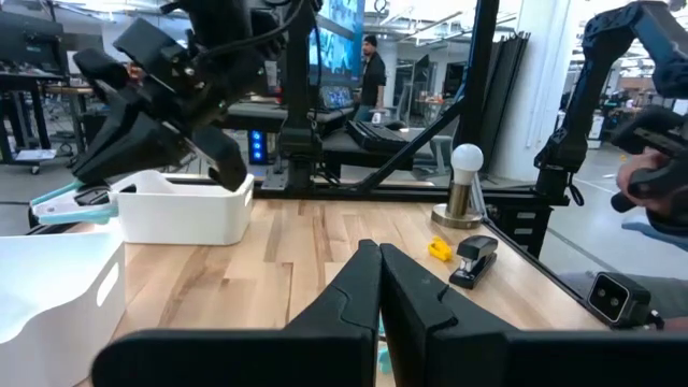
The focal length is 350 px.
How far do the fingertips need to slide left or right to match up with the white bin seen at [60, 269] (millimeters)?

Looks like 282 mm to the left.

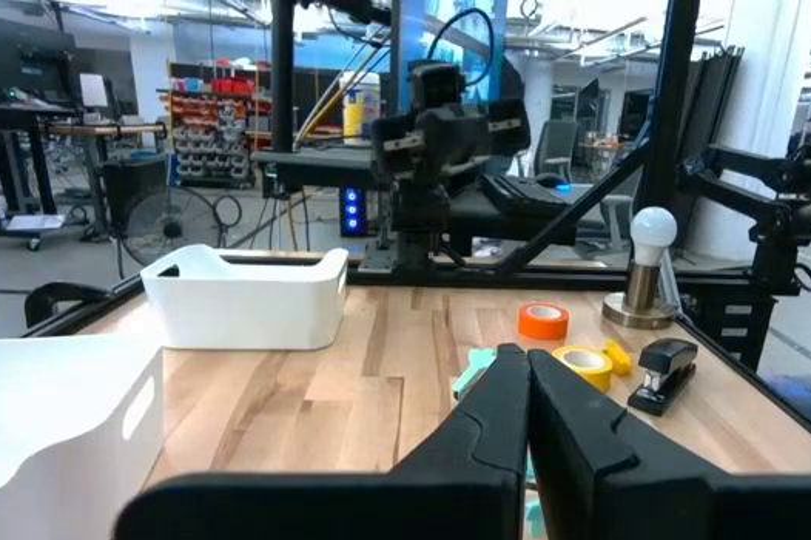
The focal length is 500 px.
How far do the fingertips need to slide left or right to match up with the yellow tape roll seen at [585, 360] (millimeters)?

Looks like 78 mm to the right.

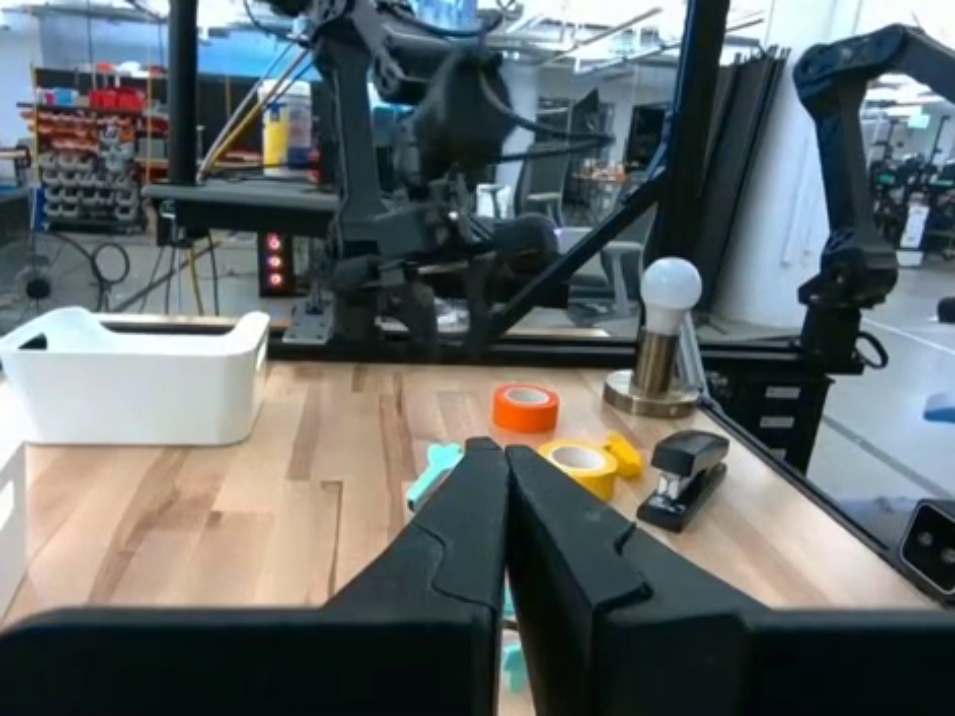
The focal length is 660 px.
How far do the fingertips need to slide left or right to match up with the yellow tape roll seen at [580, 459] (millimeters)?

Looks like 78 mm to the right.

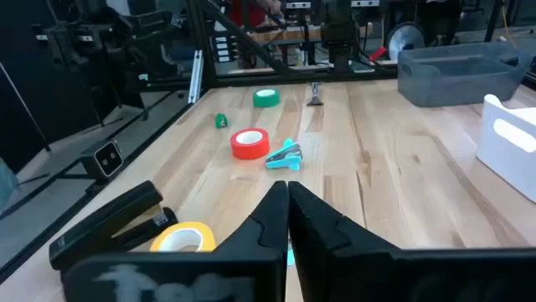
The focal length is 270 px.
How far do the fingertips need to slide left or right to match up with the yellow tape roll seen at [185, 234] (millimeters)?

Looks like 92 mm to the left.

